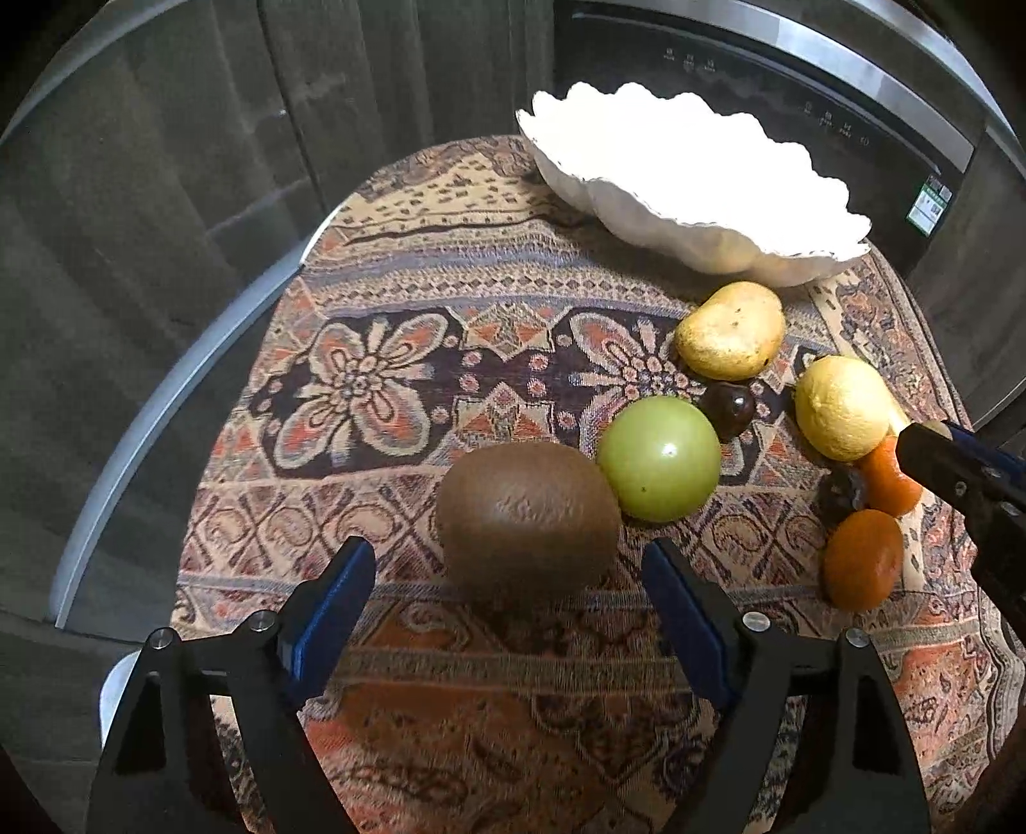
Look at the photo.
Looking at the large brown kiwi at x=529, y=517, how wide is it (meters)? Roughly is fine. 0.06 meters.
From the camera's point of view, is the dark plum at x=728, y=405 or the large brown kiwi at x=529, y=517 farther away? The dark plum.
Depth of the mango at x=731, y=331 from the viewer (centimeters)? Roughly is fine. 17 centimeters.
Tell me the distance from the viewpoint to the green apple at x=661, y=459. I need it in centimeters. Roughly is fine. 13 centimeters.
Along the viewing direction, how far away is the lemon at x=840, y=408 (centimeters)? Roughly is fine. 14 centimeters.
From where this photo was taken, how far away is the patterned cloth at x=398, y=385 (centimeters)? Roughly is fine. 19 centimeters.
